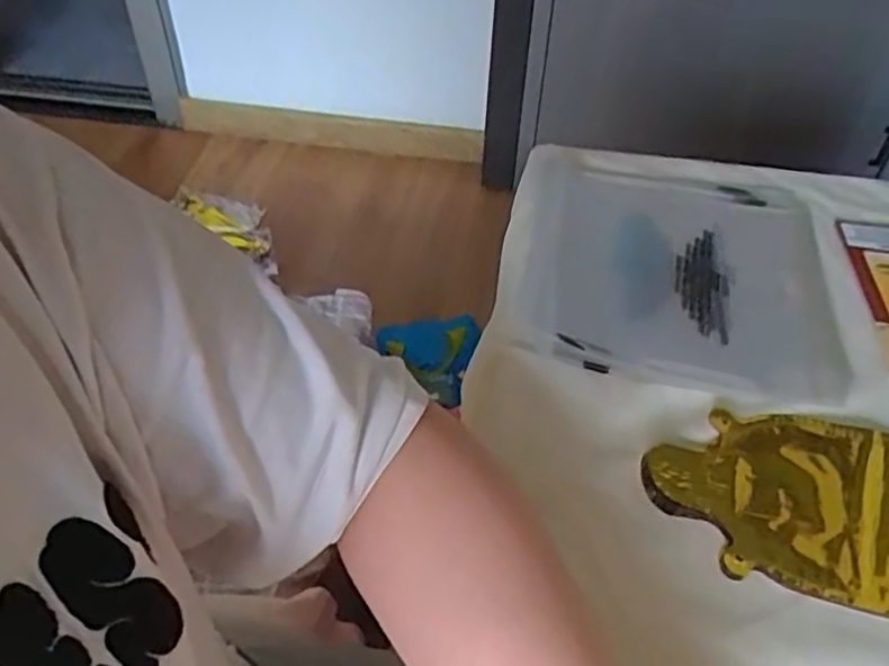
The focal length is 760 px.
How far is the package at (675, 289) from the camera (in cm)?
55.6
